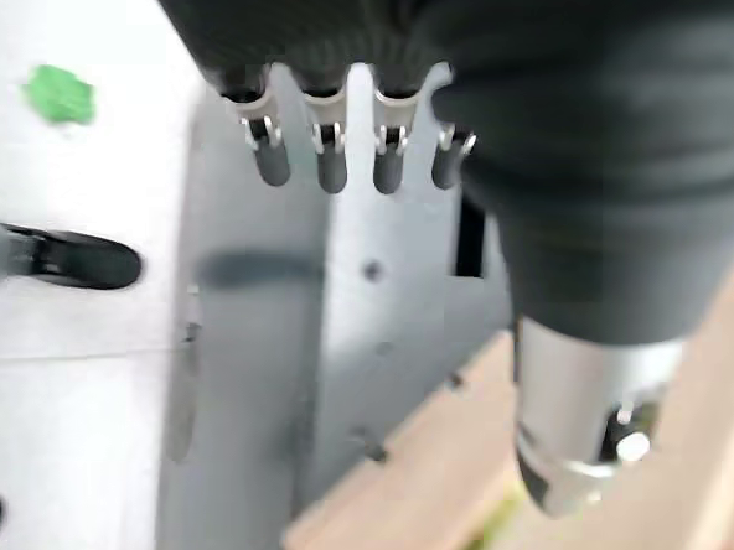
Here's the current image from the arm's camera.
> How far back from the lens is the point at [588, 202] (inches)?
2.1
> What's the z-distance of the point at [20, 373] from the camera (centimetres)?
48.4
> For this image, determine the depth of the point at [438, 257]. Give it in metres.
0.230
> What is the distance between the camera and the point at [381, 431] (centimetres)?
20.6
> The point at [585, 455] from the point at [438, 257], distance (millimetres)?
162
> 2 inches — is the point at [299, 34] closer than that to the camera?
No
